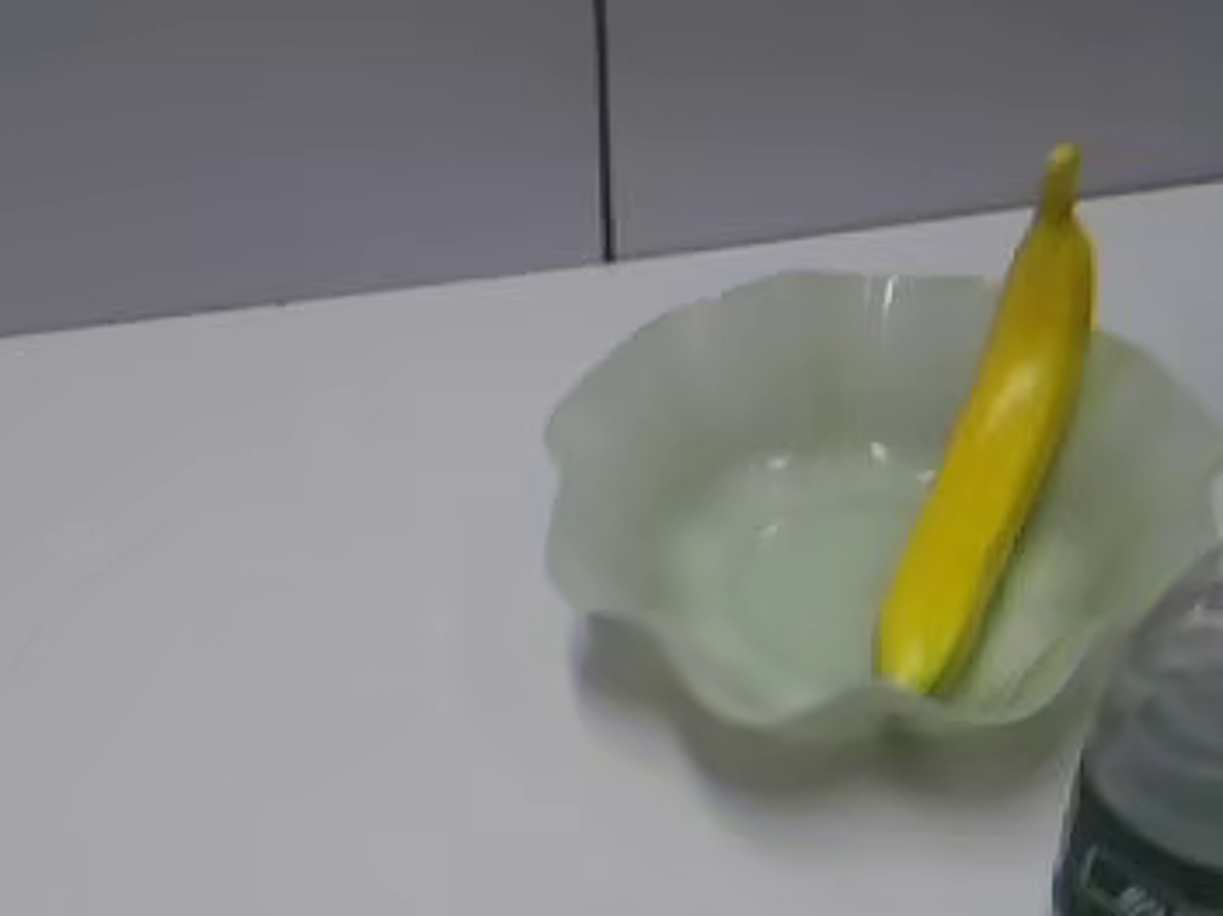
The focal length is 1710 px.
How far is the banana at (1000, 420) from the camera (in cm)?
54.2
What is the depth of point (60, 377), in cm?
66.5
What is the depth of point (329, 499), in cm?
60.9
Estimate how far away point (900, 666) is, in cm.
50.9
